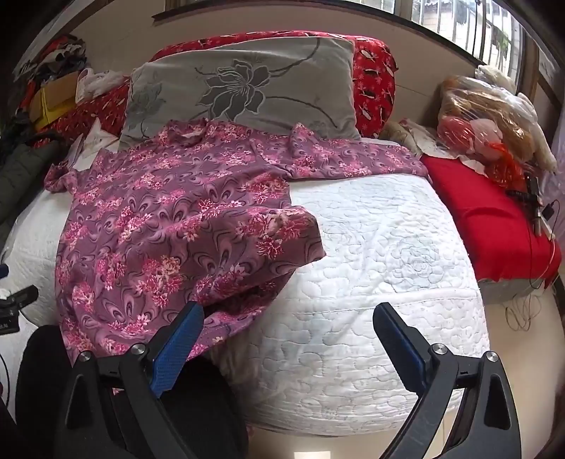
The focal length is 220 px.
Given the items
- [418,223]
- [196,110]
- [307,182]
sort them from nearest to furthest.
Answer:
[418,223], [307,182], [196,110]

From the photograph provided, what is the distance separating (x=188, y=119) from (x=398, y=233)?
527mm

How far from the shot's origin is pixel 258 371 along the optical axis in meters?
0.196

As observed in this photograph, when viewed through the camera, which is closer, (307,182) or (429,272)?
(429,272)

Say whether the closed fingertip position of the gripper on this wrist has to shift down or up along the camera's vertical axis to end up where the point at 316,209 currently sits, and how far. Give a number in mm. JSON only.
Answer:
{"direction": "up", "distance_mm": 80}

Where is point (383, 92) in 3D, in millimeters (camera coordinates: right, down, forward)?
(290, -432, 485)

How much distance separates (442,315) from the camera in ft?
0.629

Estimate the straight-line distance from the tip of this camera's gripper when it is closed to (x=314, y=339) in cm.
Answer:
10.0

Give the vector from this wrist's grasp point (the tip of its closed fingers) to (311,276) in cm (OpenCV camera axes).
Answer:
(2.8, 0.6, 11.2)

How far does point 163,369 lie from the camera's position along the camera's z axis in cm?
6.1

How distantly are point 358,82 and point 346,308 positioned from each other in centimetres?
59.1

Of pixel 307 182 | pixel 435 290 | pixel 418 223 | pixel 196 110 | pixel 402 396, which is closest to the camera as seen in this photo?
pixel 402 396

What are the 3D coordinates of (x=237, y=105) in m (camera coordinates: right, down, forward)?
(-0.114, -0.318, 0.438)

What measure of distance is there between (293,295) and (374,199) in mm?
204

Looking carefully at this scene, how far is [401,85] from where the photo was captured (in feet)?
2.126

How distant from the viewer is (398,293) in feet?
0.711

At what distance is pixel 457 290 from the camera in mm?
209

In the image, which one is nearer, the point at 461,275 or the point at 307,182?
the point at 461,275

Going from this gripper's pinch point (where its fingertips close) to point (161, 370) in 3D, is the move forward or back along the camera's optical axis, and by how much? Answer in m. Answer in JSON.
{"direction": "back", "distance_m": 0.070}

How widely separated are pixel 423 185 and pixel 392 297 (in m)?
0.261

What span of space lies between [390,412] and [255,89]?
2.058ft

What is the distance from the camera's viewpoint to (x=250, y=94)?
0.428 m

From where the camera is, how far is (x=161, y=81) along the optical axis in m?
0.415

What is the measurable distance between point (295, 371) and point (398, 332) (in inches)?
5.77

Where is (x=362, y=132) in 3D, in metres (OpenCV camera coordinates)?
(0.234, -0.322, 0.573)

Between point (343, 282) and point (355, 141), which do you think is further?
point (355, 141)

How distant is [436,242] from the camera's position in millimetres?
259
